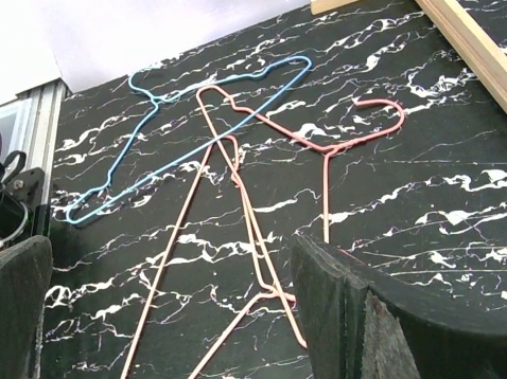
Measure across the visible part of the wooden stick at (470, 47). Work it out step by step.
True size ≈ 3.8 cm
Opposite edges: (461, 55), (487, 34)
Size in pixels = √((487 − 461)² + (55 − 34)²) = 33 px
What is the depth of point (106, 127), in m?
0.64
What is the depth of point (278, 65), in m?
0.59
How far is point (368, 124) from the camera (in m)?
0.49
